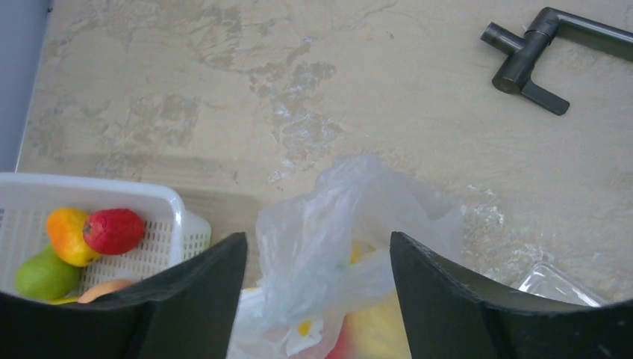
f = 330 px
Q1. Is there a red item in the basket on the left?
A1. yes, next to an orange-yellow one

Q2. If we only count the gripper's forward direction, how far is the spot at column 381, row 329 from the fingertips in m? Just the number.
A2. 0.045

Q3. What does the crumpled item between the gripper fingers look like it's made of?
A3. thin translucent plastic

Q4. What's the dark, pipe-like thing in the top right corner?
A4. looks like a faucet

